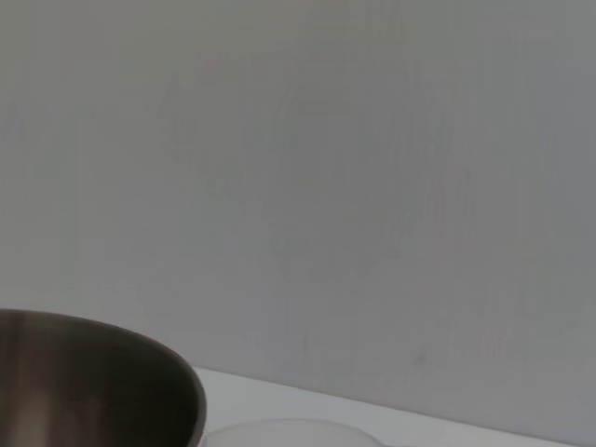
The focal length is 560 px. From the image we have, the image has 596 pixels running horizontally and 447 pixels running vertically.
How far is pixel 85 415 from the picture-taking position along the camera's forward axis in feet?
0.935

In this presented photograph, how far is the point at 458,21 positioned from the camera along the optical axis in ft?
1.153

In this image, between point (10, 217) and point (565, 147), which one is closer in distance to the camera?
point (565, 147)

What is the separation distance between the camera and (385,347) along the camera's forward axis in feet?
1.370

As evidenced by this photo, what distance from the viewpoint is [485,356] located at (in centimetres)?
39.6

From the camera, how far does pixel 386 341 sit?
0.416 metres

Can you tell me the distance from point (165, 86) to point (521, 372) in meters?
0.326

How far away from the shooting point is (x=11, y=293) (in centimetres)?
51.5

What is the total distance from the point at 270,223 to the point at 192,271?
81 mm

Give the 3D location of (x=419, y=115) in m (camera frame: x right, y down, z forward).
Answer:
(0.076, -0.071, 0.371)

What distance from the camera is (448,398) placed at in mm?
412

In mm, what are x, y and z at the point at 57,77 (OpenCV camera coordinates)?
(-191, -114, 441)

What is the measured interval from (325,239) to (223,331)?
12.0 cm

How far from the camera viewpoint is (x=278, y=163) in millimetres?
407

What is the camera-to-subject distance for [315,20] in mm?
376

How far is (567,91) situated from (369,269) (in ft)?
0.559

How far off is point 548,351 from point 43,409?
1.018ft

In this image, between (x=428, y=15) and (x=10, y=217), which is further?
(x=10, y=217)

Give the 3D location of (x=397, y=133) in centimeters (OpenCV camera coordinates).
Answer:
(6.2, -6.1, 37.7)

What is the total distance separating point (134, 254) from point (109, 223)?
0.108ft
